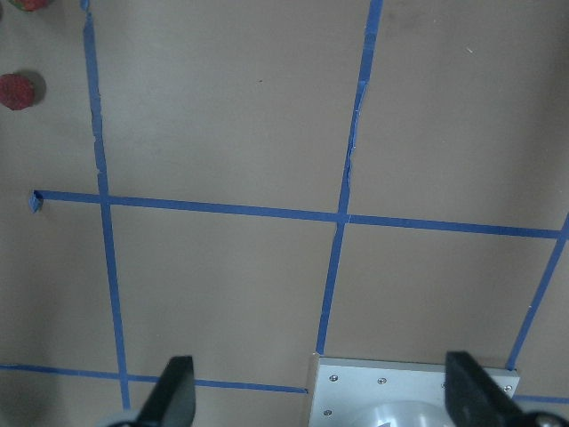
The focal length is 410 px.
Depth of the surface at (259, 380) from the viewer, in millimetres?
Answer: 522 millimetres, roughly.
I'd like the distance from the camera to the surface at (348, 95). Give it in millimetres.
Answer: 375 millimetres.
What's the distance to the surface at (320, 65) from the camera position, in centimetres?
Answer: Depth: 36 centimetres.
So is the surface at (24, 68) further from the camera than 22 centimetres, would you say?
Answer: yep
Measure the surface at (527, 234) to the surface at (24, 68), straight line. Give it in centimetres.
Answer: Straight line: 52 centimetres.
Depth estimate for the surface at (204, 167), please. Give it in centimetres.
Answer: It's roughly 40 centimetres from the lens.
